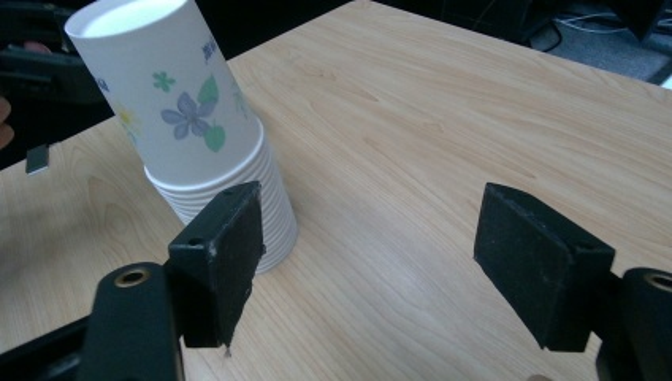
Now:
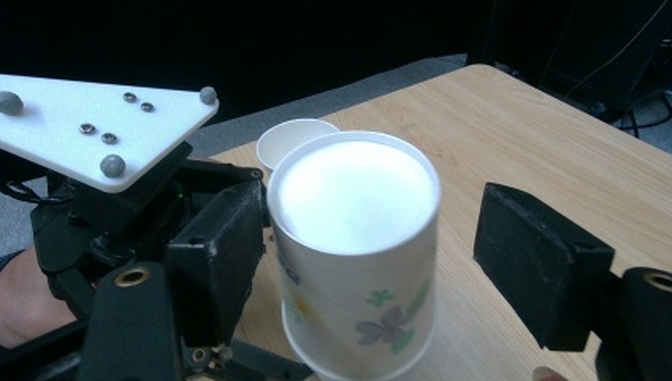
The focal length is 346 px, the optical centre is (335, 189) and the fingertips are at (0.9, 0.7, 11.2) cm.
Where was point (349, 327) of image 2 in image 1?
[158, 119]
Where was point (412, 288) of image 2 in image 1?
[194, 76]
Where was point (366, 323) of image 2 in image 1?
[168, 111]
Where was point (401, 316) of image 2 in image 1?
[196, 106]
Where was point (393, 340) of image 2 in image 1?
[203, 133]
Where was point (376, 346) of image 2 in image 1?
[191, 140]
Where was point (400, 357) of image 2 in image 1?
[224, 157]
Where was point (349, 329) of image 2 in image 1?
[159, 121]
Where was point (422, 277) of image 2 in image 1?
[202, 69]
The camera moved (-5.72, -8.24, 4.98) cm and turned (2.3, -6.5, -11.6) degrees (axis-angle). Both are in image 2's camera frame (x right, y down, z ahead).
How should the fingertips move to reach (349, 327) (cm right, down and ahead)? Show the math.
Same point in image 1: (158, 119)
Lens distortion: small
Corrected for the turn = (158, 119) rotated by (-2.3, 6.5, 11.6) degrees = (221, 108)
Disparity in y = 108 - 327 = -219 px
Pixels from centre = 108 - 189 = -81 px
Depth = (focal length · move down - pixels from centre · move ahead) / disparity = (346 · (-8.24) - (-81) · 4.98) / (-219) = (-2851.04 - (-403.38)) / (-219) = -2447.66 / (-219) = 11.2 cm
Right of the camera = (x - centre x) · depth / focal length = (349 - 335) · 11.2 / 346 = 0.5 cm
Down from the camera = (y - centre y) · depth / focal length = (327 - 189) · 11.2 / 346 = 4.5 cm
Offset = (right, down, depth) - fingertips = (0.5, 4.5, 11.2) - (0.9, 0.7, 11.2) = (-0.4, 3.8, 0.0) cm
Between the fingers? no
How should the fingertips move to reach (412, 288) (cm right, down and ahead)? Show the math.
Same point in image 1: (194, 76)
Lens distortion: small
Corrected for the turn = (194, 76) rotated by (-2.3, 6.5, 11.6) degrees = (262, 74)
Disparity in y = 74 - 288 = -214 px
Pixels from centre = 74 - 189 = -115 px
Depth = (focal length · move down - pixels from centre · move ahead) / disparity = (346 · (-8.24) - (-115) · 4.98) / (-214) = (-2851.04 - (-572.7)) / (-214) = -2278.34 / (-214) = 10.6 cm
Right of the camera = (x - centre x) · depth / focal length = (412 - 335) · 10.6 / 346 = 2.4 cm
Down from the camera = (y - centre y) · depth / focal length = (288 - 189) · 10.6 / 346 = 3.0 cm
Offset = (right, down, depth) - fingertips = (2.4, 3.0, 10.6) - (0.9, 0.7, 11.2) = (1.5, 2.3, -0.6) cm
Between the fingers? no
